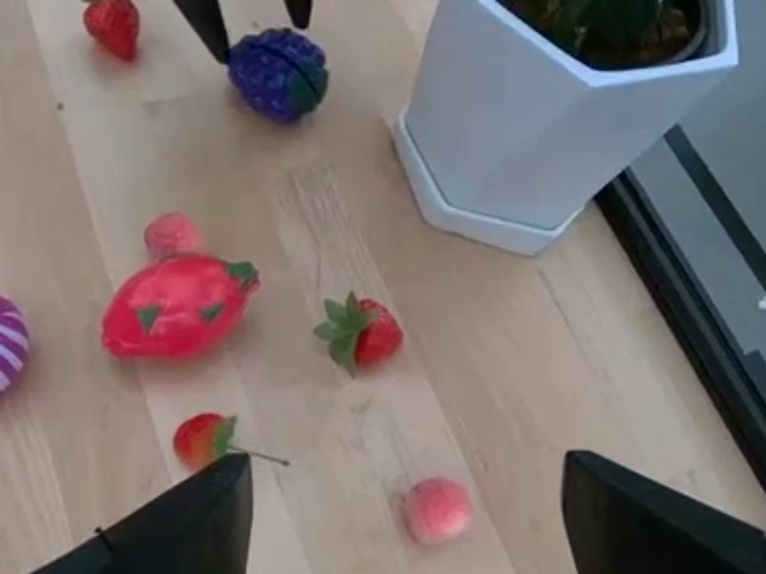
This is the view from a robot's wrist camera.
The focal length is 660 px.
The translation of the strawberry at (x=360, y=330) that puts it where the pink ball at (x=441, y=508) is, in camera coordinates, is 37 millimetres right, 83 millimetres down and 22 millimetres back.
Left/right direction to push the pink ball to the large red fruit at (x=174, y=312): left.
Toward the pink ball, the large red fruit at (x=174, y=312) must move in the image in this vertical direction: down.
